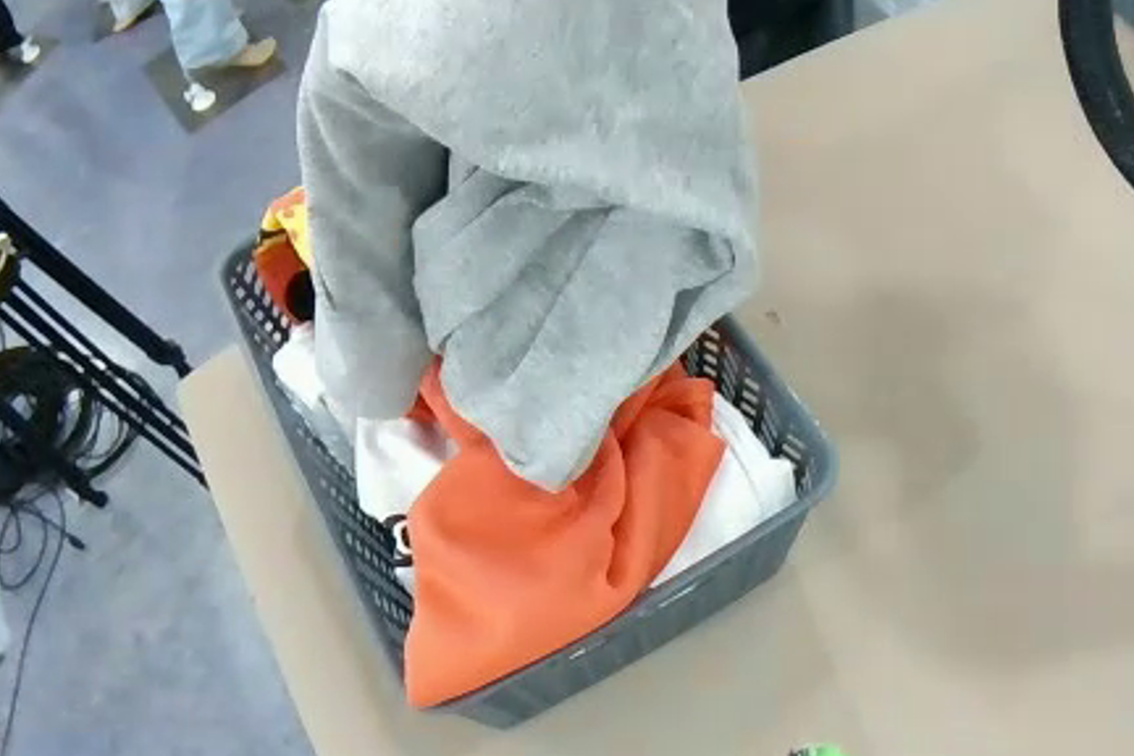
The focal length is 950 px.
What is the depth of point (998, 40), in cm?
64.9
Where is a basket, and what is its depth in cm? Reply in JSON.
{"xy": [767, 413], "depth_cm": 44.4}
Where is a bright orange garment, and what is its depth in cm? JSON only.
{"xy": [521, 565], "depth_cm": 38.9}
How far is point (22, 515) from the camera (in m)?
1.714
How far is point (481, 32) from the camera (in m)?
0.245
